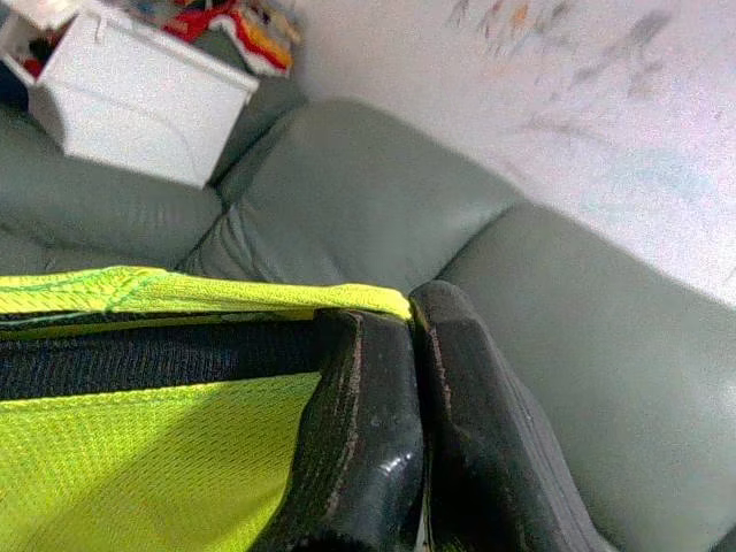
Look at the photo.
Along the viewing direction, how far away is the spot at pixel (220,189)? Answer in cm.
It's 107.1 centimeters away.
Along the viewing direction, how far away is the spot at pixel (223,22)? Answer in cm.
It's 127.2 centimeters away.
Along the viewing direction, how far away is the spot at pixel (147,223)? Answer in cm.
It's 99.0 centimeters away.
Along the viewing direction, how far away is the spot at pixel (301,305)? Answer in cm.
It's 8.9 centimeters away.
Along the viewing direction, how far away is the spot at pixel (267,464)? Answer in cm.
It's 10.1 centimeters away.
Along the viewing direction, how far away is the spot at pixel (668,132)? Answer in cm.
It's 80.6 centimeters away.
